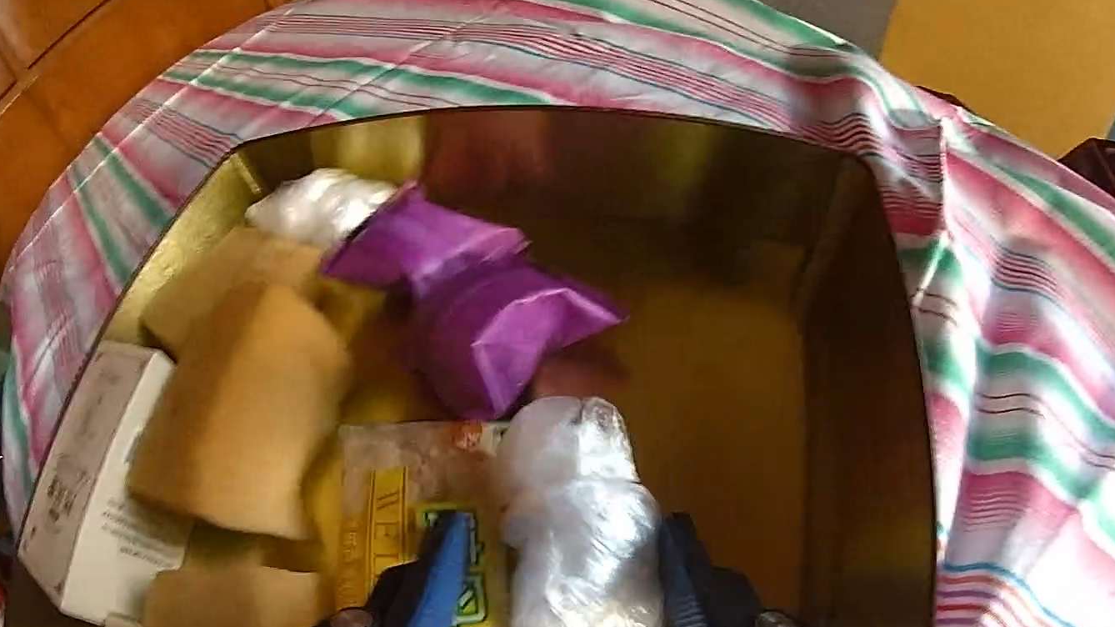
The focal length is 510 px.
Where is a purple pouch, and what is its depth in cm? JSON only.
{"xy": [482, 334], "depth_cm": 13.6}
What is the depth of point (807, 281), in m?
0.175
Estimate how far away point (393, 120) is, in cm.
17.5
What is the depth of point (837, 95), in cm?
21.8
